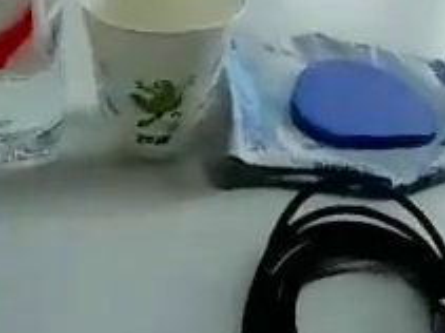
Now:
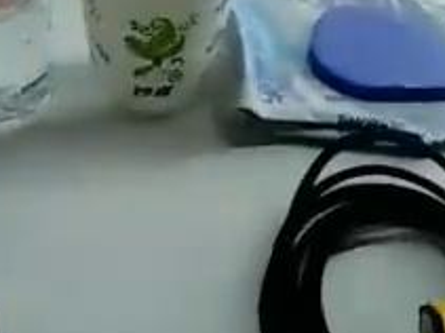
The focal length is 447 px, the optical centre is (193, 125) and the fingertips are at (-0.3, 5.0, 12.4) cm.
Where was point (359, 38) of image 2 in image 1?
[337, 91]
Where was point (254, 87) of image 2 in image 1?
[241, 137]
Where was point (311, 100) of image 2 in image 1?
[290, 148]
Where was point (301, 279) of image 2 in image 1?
[278, 304]
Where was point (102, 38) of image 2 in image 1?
[111, 95]
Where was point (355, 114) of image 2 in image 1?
[330, 161]
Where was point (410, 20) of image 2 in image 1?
[386, 72]
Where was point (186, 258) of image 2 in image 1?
[180, 285]
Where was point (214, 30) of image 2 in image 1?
[208, 88]
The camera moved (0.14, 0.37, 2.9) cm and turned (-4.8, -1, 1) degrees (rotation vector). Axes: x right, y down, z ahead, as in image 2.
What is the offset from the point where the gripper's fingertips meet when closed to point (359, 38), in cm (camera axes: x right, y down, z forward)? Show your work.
Match in image 1: (337, 91)
Lens distortion: too large to triangulate
Estimated depth ≈ 23.6 cm
Right of the camera ≈ 9.3 cm
Down from the camera ≈ -4.9 cm
From the fingertips = (right, down, depth) - fingertips = (9.3, -4.9, 23.6) - (-0.3, 5.0, 12.4) = (9.6, -9.9, 11.2) cm
Between the fingers? no
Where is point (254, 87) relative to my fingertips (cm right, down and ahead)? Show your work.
Match in image 1: (241, 137)
Lens distortion: small
With the camera's turn undone = (241, 137) rotated by (4.8, 1, -1) degrees = (249, 99)
Parallax in y = 99 - 87 = 12 px
Pixels from centre = 99 - 125 = -26 px
Depth = (focal length × move down - pixels from centre × move ahead) / parallax = (447 × 0.37 - (-26) × 2.9) / 12 = (165.39 - (-75.4)) / 12 = 240.79 / 12 = 20.1 cm
Right of the camera = (x - centre x) × depth / focal length = (254 - 193) × 20.1 / 447 = 2.7 cm
Down from the camera = (y - centre y) × depth / focal length = (87 - 125) × 20.1 / 447 = -1.7 cm
From the fingertips = (right, down, depth) - fingertips = (2.7, -1.7, 20.1) - (-0.3, 5.0, 12.4) = (3.0, -6.7, 7.7) cm
Between the fingers? no
